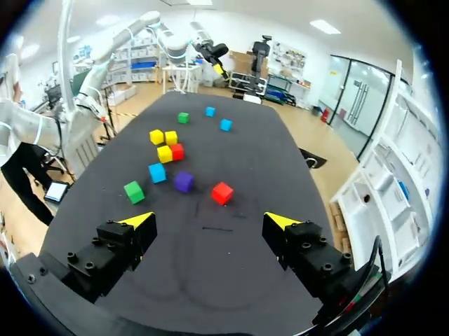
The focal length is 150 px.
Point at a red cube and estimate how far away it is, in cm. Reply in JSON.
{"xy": [222, 192], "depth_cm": 28.9}
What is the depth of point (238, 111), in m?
0.690
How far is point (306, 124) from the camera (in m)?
2.855
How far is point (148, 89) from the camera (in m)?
3.318
